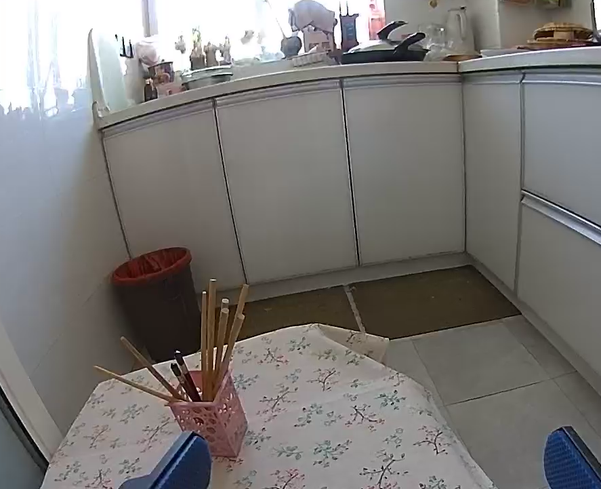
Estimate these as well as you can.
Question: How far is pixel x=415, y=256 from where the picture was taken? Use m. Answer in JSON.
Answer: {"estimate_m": 1.48}

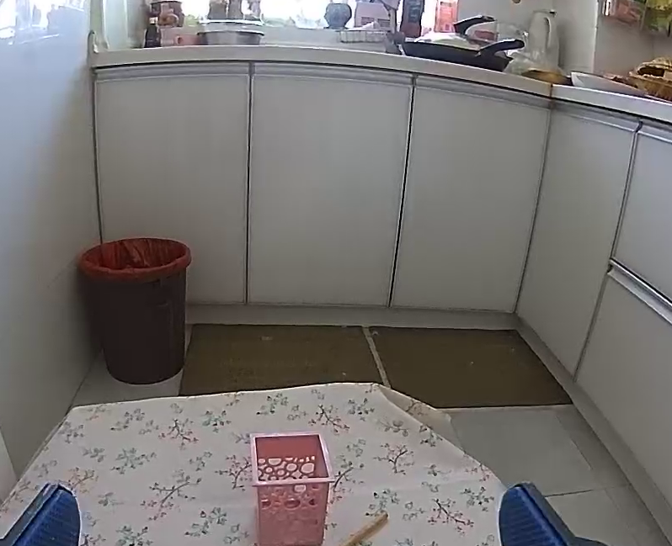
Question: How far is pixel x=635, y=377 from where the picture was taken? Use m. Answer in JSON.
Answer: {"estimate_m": 0.95}

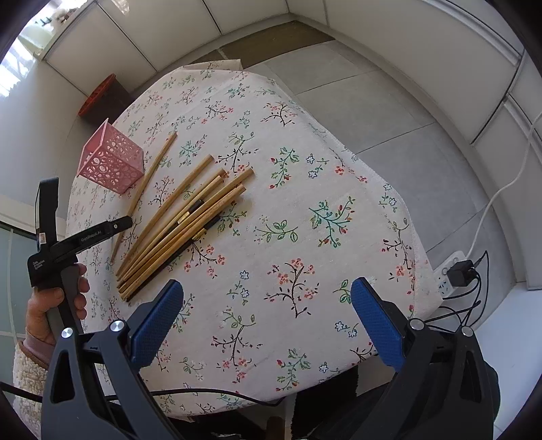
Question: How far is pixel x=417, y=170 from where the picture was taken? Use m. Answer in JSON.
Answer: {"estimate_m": 0.43}

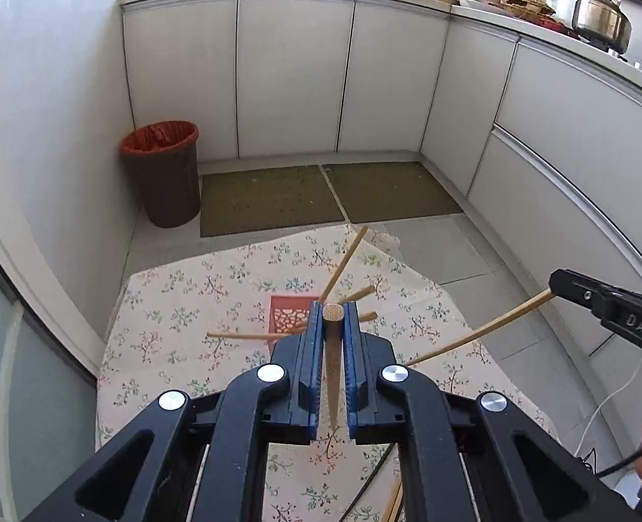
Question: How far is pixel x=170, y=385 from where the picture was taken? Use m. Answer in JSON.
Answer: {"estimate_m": 0.40}

